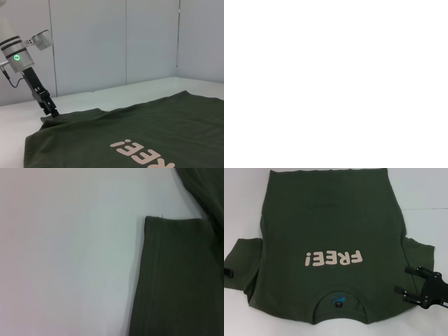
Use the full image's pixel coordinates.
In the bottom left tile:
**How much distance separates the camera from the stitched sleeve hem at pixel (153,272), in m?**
0.232 m

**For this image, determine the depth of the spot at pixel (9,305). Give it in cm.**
19.6 cm

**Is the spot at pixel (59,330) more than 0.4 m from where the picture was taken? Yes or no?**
no

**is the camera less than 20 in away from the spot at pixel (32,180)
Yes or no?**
yes

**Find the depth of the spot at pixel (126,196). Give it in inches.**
10.4 in

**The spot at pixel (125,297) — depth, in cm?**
21.6 cm

